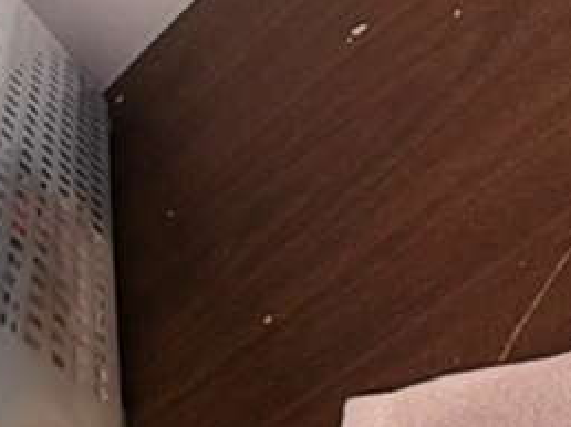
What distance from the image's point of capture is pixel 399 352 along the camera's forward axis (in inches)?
8.90

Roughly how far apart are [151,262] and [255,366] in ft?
0.354

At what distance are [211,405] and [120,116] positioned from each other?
25.7cm

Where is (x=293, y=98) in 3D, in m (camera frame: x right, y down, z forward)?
(0.004, -0.053, 0.343)

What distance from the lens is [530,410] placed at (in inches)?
7.03

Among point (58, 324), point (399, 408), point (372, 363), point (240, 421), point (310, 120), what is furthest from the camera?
point (310, 120)

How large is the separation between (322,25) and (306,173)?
9.2cm

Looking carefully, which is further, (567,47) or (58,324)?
(58,324)

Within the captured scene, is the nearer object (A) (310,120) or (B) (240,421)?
(B) (240,421)

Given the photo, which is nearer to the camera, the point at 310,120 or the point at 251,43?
the point at 310,120

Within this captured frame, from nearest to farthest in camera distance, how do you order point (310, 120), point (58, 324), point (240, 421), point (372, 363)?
point (372, 363), point (240, 421), point (58, 324), point (310, 120)

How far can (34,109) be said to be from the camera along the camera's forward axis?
1.184 ft

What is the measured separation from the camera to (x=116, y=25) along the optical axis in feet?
1.630

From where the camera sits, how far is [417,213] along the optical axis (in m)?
0.251

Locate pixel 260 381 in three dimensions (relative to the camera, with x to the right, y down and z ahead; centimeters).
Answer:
(-0.9, 6.0, 26.1)

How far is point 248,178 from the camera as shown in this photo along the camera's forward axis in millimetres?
333

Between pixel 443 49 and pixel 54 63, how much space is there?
0.789 ft

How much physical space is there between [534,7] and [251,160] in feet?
0.468

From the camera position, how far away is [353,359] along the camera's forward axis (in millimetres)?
238

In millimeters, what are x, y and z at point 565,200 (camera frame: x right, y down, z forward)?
(83, -6, 213)

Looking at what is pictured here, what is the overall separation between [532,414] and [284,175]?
0.164 m

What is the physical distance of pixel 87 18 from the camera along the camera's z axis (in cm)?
48.9

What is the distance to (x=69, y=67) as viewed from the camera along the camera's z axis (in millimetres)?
444
